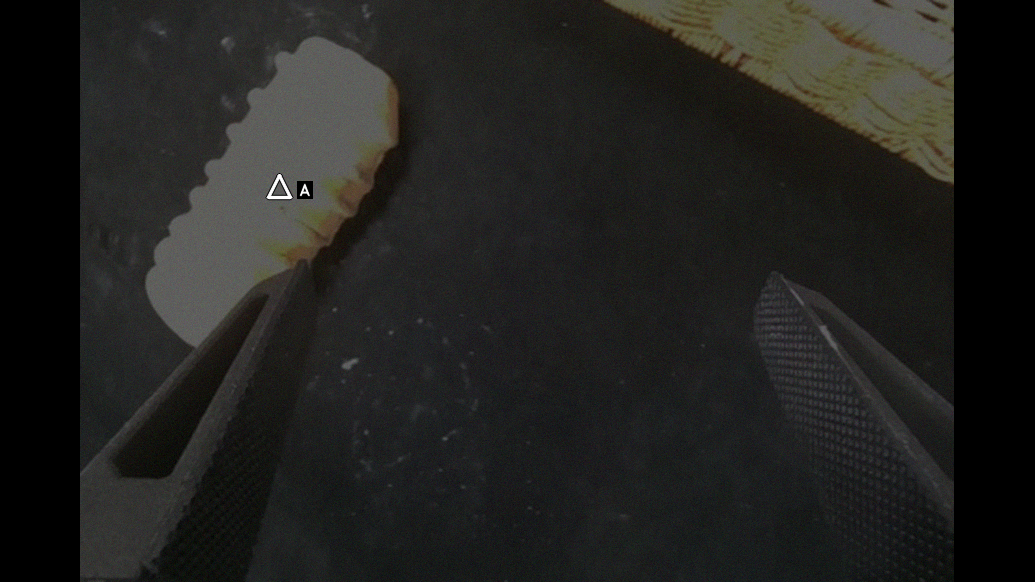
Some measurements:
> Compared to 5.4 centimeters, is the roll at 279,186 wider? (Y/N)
Y
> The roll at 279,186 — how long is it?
15.1 centimeters
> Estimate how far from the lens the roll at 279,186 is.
26.3 centimeters
